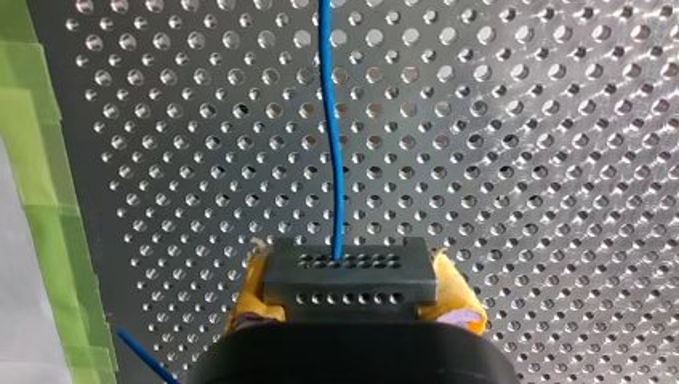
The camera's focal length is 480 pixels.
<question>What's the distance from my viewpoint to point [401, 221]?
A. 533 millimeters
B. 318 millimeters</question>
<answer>B</answer>
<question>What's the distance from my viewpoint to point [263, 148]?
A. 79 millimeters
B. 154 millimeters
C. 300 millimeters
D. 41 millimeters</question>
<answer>C</answer>
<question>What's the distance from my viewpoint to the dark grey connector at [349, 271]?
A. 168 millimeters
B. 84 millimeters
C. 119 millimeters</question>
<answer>C</answer>
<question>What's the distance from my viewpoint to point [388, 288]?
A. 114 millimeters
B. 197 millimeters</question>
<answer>A</answer>
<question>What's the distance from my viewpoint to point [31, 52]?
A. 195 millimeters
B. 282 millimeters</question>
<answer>B</answer>
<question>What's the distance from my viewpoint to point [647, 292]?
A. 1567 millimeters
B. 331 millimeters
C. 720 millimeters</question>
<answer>B</answer>
